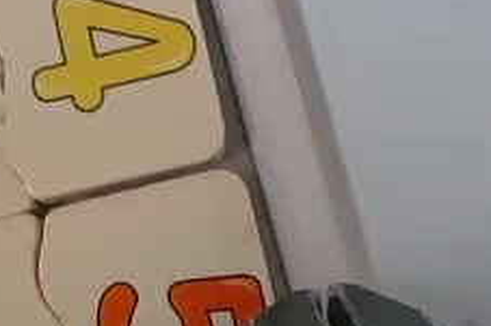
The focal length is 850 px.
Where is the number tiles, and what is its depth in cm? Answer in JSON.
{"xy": [100, 42], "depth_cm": 11.0}
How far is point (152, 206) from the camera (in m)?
0.11
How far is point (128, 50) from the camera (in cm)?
11.0
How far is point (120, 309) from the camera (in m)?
0.11
